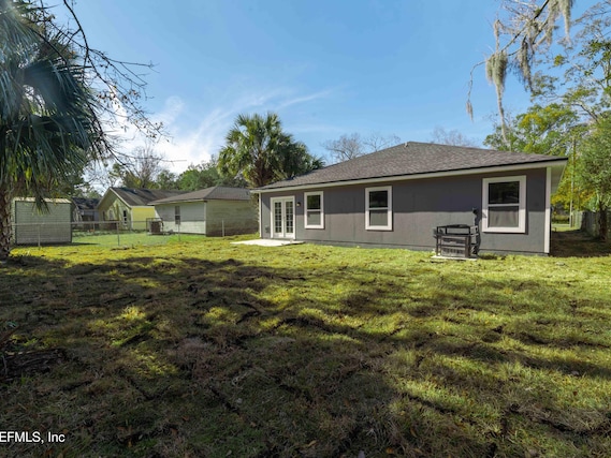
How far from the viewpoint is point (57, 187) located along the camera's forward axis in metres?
4.09

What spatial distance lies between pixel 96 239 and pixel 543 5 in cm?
1942

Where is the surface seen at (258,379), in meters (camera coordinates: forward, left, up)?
(2.36, 0.37, -1.17)

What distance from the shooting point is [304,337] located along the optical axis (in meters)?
3.17

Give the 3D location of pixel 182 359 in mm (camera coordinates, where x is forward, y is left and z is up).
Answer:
(2653, 1097, -1158)

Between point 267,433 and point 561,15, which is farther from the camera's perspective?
point 561,15

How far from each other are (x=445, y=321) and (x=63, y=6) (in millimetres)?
5552

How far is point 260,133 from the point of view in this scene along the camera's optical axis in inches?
621

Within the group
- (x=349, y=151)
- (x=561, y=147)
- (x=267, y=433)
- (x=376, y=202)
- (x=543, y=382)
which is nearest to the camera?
(x=267, y=433)

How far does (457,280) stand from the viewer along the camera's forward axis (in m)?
5.56

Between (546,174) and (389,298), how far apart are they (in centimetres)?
608

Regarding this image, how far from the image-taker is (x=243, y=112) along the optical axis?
16.1m

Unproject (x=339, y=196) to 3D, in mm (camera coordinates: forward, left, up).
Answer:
(11244, -1228, 1182)

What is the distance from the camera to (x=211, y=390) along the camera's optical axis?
7.20 feet

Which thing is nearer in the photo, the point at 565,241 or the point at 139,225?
the point at 565,241

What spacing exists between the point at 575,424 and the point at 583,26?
15.8m

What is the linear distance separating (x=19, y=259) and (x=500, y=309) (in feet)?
35.3

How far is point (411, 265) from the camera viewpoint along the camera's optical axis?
708cm

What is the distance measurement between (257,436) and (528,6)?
36.5ft

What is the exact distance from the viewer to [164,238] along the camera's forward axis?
16287 millimetres

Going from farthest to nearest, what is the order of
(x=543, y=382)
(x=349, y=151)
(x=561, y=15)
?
(x=349, y=151), (x=561, y=15), (x=543, y=382)

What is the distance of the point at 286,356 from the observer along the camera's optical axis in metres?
2.74

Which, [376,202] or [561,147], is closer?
[376,202]
